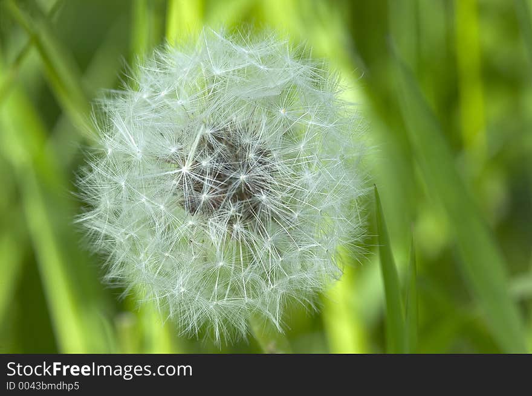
What is the direct line distance between the thin grass leaf located at [462, 217] and the dandelion seed located at [226, 182], in inches? Digits only.
Answer: 1.5
What's the depth to the surface at [465, 242], in inches? Digits only.
Answer: 5.2
Estimate the camera's range to the thin grass leaf located at [462, 217]. Measure in inches. Digits only.
Answer: 5.2
How far does the camera sit from the dandelion seed located at [226, 182], in inches? Digits only.
Answer: 4.7
At what distance from the camera does the surface at [115, 236] appear, in inches? Digits only.
Answer: 4.9
Distance between the surface at [46, 245] and the surface at [115, 236] please
Measure in inches. Digits only.
Answer: 1.4
